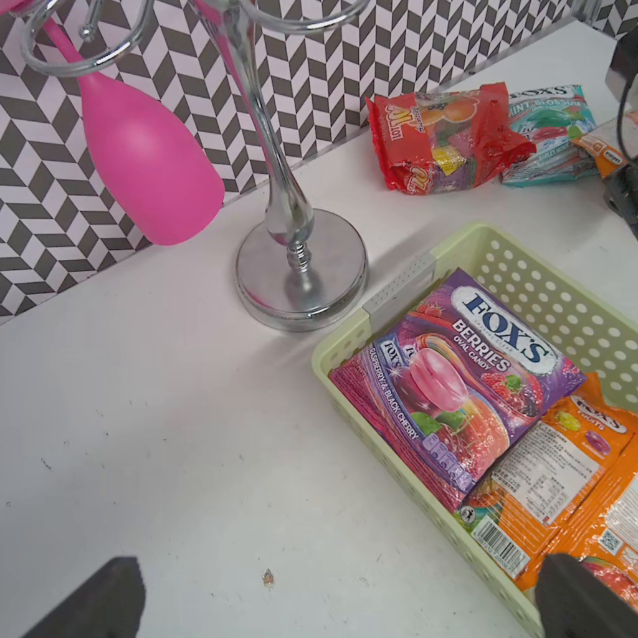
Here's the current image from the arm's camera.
sensor-to-basket located at <624, 343> distance (centimeters) = 33.2
the basket located at <624, 343> left or right of hand = right
